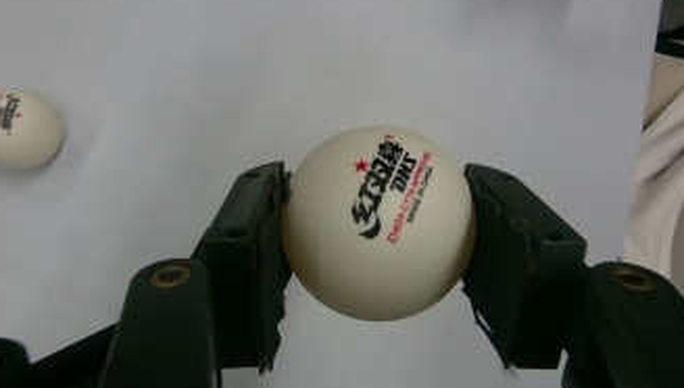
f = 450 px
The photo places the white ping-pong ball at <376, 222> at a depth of 3 inches.
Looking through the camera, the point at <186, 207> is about 9 inches away.
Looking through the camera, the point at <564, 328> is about 3 inches away.
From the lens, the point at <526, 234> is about 3 inches away.
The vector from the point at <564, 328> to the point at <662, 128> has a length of 13 inches.
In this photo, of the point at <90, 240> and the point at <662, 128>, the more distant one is the point at <662, 128>.
